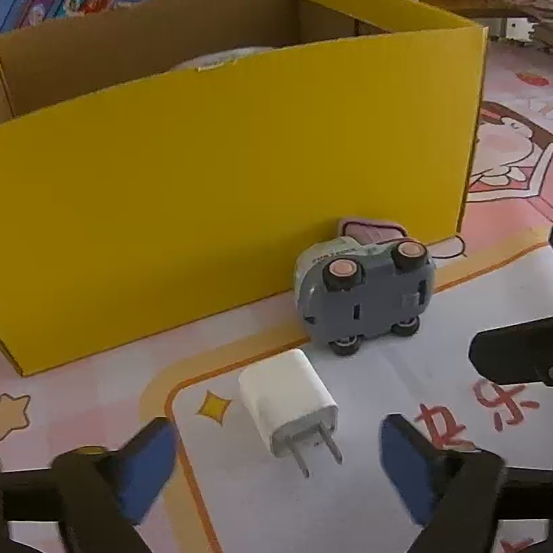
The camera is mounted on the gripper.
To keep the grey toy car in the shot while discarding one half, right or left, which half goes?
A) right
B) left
B
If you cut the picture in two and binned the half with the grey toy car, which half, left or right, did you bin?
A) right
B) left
A
